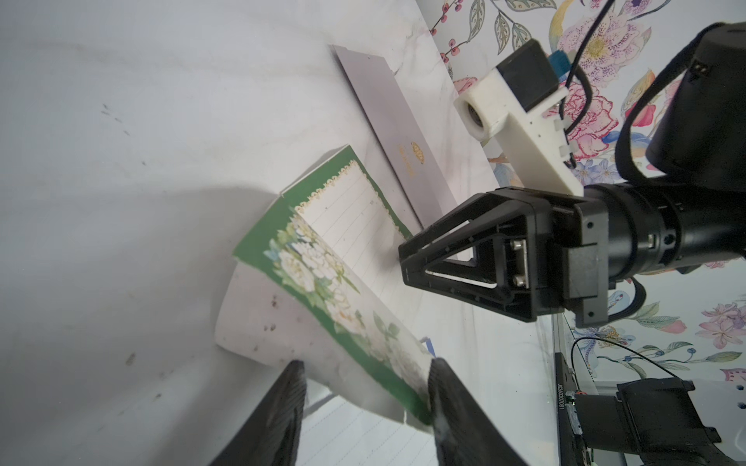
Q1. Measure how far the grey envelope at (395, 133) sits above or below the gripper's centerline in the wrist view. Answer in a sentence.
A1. Offset is 4.8 cm up.

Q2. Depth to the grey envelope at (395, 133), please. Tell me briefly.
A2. Depth: 26.7 cm.

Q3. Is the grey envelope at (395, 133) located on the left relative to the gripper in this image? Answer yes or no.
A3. No

